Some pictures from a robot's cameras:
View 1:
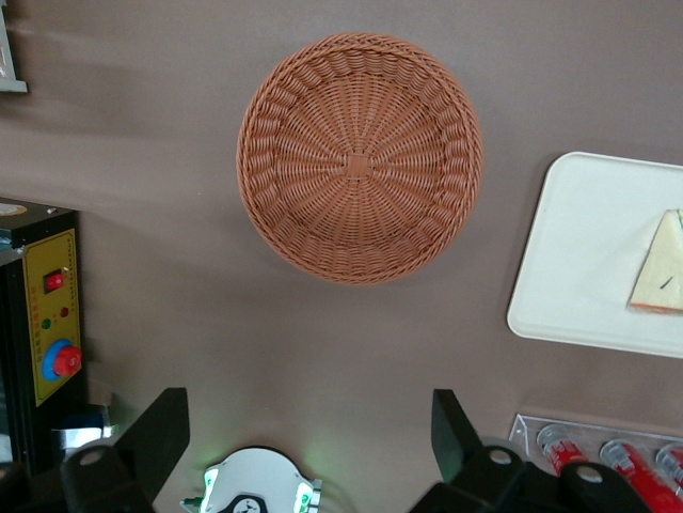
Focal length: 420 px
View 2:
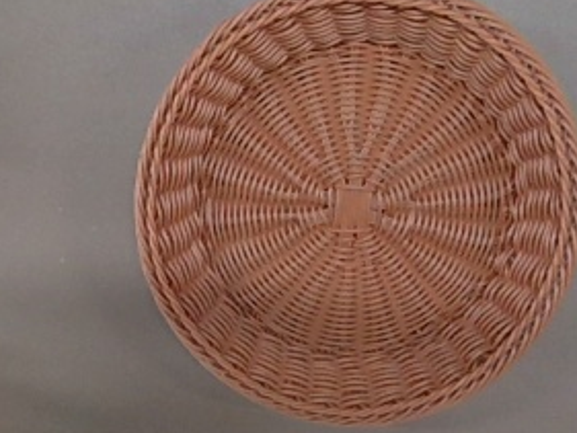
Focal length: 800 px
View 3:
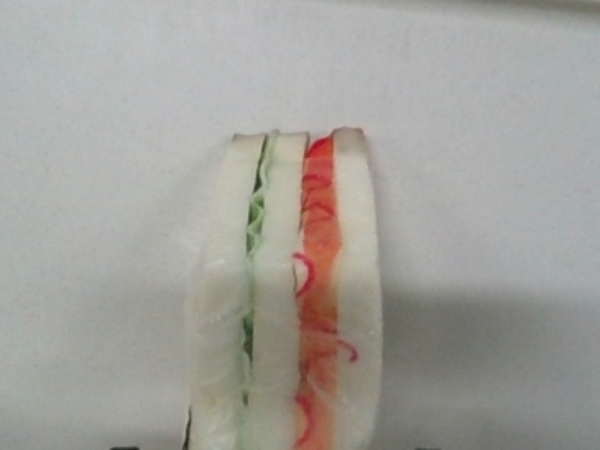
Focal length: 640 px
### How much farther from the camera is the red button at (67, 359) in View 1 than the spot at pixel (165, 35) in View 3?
36.2 cm

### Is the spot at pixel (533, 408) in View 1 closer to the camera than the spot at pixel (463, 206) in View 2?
nope

